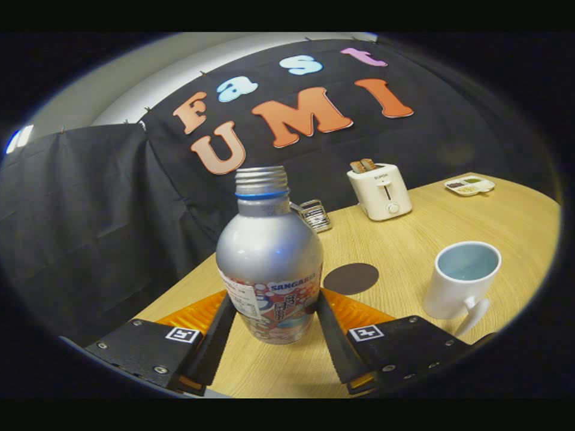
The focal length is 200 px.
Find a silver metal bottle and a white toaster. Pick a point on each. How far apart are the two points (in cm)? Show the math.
Silver metal bottle: at (269, 257), depth ≈ 9.6 cm
White toaster: at (381, 191), depth ≈ 46.2 cm
Difference across the image ≈ 32.2 cm
Depth difference = 46.2 - 9.6 = 36.6 cm
Distance = √(difference across the image² + depth difference²) = √(32.2² + 36.6²) = 48.7 cm
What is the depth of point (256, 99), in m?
0.83
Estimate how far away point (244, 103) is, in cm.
87.2
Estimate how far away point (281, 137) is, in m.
0.88
